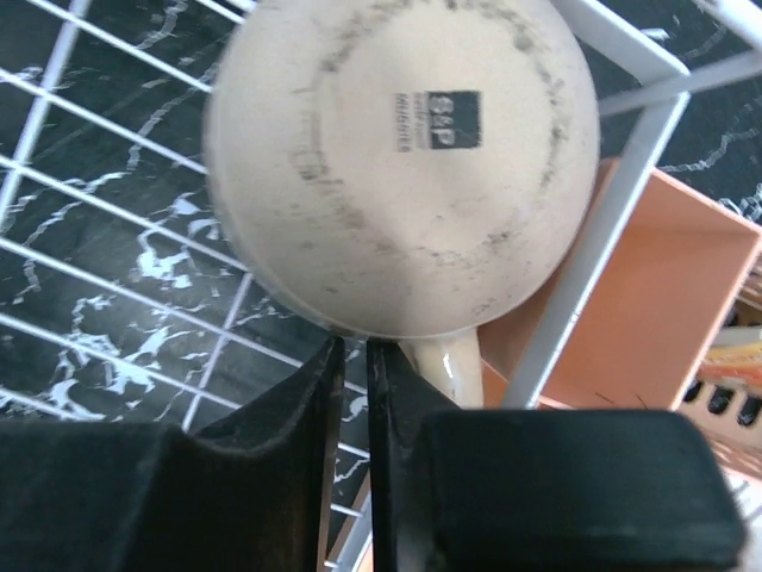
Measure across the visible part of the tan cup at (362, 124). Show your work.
Actual size ~ 8.3 cm
Endpoints: (229, 50), (571, 240)
Size in pixels = sqrt((571 - 229)**2 + (240 - 50)**2) = 391 px
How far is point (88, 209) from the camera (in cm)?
20.3
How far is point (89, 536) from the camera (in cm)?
3.0
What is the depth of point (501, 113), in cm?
9.1
